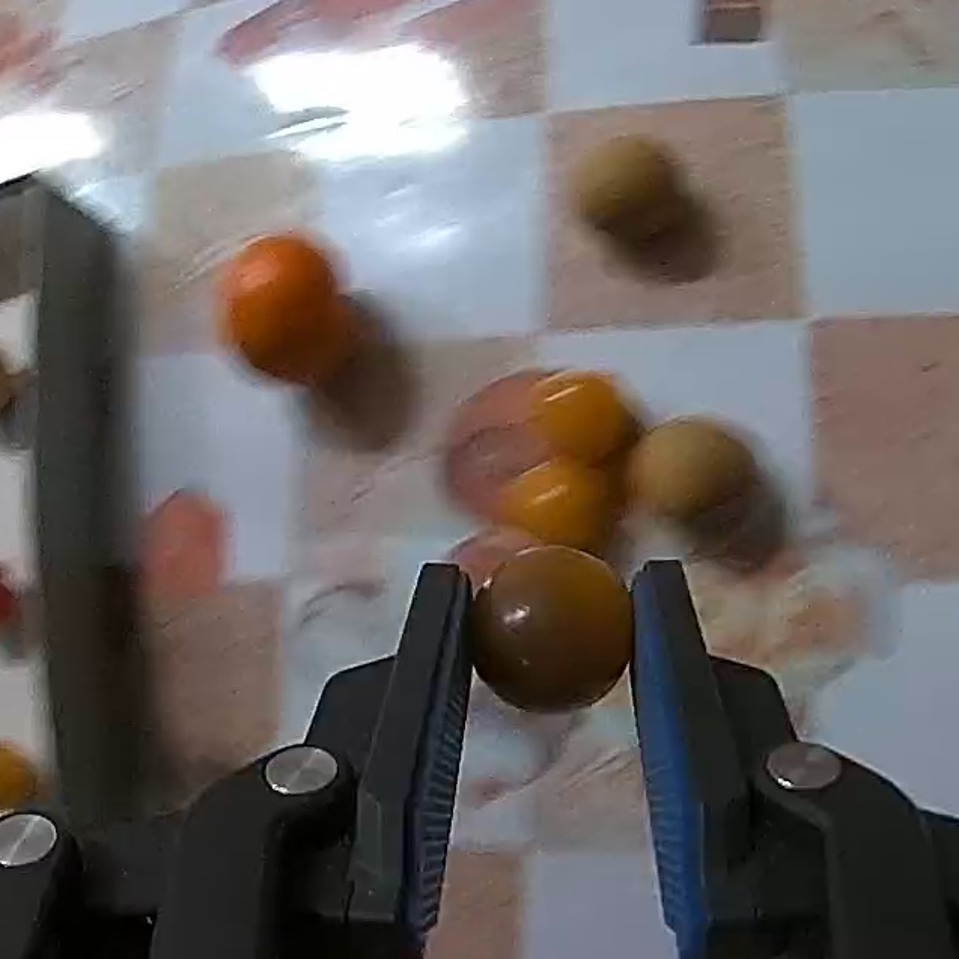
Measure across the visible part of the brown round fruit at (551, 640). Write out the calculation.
Real size ~ 2.2 cm
Edge pixels: (551, 547), (551, 711)
Size in pixels = 711 - 547 = 164 px
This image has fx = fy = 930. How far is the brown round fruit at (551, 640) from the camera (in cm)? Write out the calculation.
Depth = focal length * real size / size in pixels = 930 * 2.2 / 164 = 12.5 cm
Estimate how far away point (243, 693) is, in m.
0.226
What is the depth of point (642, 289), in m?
0.231
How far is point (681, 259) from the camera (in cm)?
23.0
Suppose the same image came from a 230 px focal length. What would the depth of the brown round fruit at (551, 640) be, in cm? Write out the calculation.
Depth = focal length * real size / size in pixels = 230 * 2.2 / 164 = 3.1 cm
